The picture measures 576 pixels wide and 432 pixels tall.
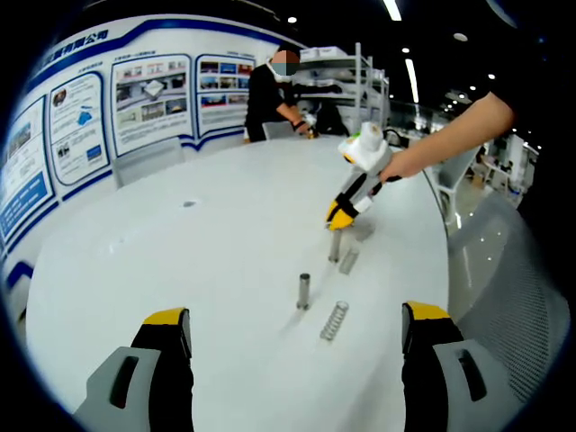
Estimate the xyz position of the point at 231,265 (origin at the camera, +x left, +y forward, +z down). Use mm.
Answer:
(96, 281, 70)

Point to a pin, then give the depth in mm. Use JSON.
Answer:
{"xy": [305, 290], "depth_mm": 198}

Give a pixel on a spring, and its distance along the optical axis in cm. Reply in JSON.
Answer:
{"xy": [335, 320], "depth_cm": 20.1}

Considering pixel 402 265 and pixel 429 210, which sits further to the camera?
pixel 429 210

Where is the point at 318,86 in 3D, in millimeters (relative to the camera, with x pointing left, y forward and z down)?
(-327, 2031, -1748)

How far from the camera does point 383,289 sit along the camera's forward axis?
0.240 metres

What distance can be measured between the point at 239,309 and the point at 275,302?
47 millimetres

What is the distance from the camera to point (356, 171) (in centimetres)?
34.5

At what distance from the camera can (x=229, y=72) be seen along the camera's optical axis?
5.959 feet

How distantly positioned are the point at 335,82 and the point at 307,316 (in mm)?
2641

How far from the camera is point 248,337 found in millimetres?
184

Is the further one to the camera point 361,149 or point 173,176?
point 173,176

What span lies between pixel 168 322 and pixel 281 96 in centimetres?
159.5

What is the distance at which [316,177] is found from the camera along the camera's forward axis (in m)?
0.623

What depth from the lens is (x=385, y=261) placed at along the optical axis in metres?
0.288

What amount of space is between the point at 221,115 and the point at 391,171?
2.412m

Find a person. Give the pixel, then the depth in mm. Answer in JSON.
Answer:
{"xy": [274, 90], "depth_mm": 1245}

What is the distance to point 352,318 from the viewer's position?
0.206 metres

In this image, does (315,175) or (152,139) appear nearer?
(315,175)

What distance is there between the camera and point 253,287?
0.812ft
